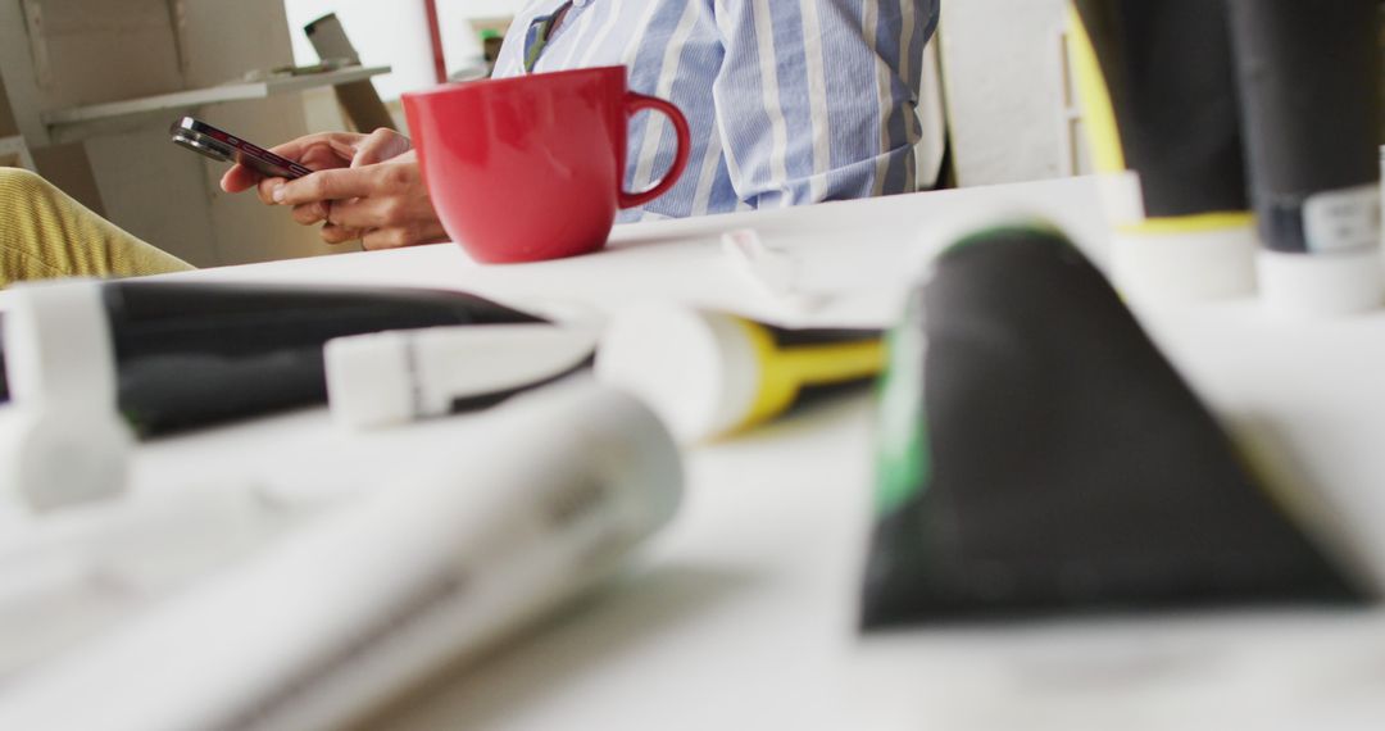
camera to the point at column 439, row 604 distance pls
Tell me briefly. -> 16.9 in from the camera.
camera to the yellow paint tube near column 729, row 367 distance pls
Tell me briefly. -> 21.7 in from the camera.
camera to the red mug distance pls
Tell me briefly. -> 32.7 in from the camera.
camera to the shelf near column 190, row 100 distance pls
Tell me briefly. -> 101.3 in from the camera.
camera to the point at column 820, row 393 distance pls
Tell me briefly. -> 22.6 in from the camera.
camera to the point at column 698, row 73 distance pls
Tell me briefly. -> 47.3 in from the camera.
